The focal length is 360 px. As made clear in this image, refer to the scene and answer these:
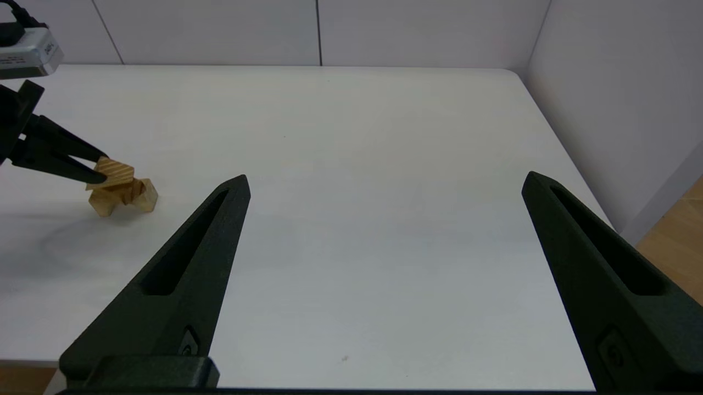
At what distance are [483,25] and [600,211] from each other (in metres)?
0.385

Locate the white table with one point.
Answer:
(352, 164)

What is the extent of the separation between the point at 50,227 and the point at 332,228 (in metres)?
0.313

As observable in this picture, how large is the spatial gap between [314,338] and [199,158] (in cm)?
30.8

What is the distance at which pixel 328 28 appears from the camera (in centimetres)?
62.8

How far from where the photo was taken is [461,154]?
48.9 centimetres

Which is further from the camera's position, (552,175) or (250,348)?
(552,175)

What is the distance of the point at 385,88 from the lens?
62.5cm

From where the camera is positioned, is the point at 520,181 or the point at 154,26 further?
the point at 154,26

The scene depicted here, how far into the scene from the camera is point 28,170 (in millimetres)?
462

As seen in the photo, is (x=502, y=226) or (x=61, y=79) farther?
(x=61, y=79)

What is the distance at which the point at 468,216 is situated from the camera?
40.5 cm

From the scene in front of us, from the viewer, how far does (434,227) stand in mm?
391

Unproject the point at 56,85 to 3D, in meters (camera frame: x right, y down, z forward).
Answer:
(-0.531, -0.207, 0.632)

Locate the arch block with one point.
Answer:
(124,199)

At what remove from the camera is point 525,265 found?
0.356 m

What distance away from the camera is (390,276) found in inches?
13.65

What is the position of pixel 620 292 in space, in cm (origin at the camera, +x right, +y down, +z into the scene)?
(5.8, 2.0, 7.6)

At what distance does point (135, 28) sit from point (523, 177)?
2.287 feet
